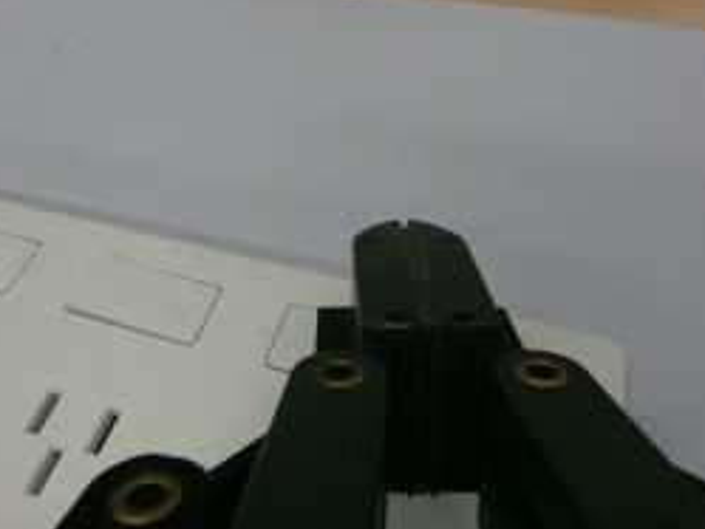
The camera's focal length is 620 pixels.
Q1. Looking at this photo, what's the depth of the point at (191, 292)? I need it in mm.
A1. Maybe 122 mm.

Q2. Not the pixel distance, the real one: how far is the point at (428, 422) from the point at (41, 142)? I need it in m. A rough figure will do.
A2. About 0.16 m, straight-line.

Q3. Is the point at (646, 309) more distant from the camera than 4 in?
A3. yep

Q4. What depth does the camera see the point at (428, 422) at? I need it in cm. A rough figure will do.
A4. The camera is 8 cm from the point at (428, 422).

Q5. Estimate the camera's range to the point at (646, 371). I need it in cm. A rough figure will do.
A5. Its depth is about 13 cm.

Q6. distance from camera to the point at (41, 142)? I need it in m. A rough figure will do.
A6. It's 0.19 m away.

